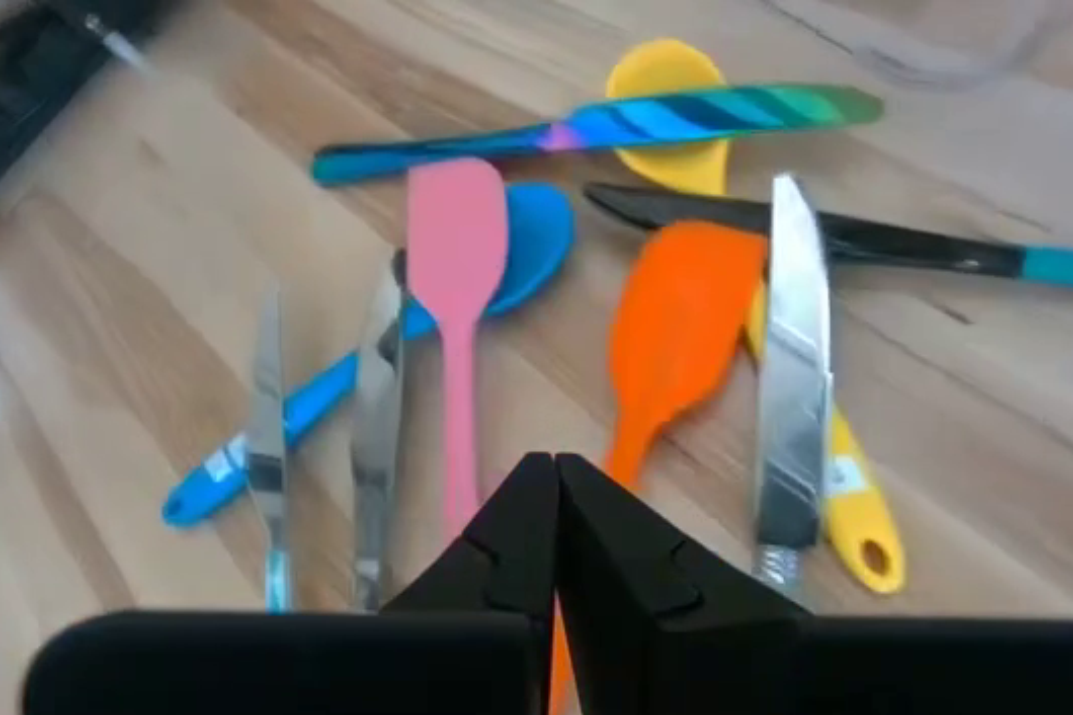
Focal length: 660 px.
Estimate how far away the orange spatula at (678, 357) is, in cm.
20.9
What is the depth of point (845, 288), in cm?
21.1
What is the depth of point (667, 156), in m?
0.24
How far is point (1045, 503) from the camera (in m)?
0.18
